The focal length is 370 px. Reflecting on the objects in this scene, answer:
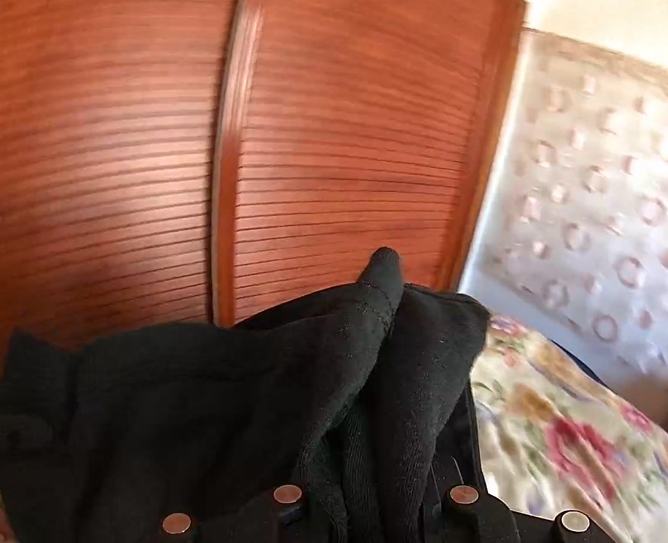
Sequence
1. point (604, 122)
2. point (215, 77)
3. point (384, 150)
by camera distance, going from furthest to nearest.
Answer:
1. point (604, 122)
2. point (384, 150)
3. point (215, 77)

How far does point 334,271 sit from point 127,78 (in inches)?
29.07

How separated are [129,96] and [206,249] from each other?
0.396m

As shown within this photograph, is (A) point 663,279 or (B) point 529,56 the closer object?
(A) point 663,279

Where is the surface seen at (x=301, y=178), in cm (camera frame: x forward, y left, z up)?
(87.6, 8.0, 22.3)

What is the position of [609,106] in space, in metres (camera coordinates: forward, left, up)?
(1.303, -1.241, 0.855)

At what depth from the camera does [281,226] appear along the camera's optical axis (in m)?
0.902

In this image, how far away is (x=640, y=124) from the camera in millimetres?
1194

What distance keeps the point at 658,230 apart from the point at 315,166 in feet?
4.877

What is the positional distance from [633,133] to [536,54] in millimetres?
665

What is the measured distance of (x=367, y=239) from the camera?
1.091 metres

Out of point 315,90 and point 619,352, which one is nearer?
point 315,90

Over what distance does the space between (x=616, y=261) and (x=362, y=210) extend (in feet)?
4.124

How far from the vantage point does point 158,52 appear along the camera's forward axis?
0.584m

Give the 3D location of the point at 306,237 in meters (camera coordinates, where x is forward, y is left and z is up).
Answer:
(0.960, 0.071, 0.088)

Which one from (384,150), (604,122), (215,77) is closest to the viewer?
(215,77)

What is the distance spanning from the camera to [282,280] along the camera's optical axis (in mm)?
971

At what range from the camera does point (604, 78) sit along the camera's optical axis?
1.290 m

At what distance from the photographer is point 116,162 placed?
0.632 meters

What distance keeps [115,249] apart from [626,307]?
6.302ft

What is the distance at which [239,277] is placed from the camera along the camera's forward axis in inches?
34.92

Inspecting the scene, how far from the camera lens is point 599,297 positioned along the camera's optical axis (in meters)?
1.454
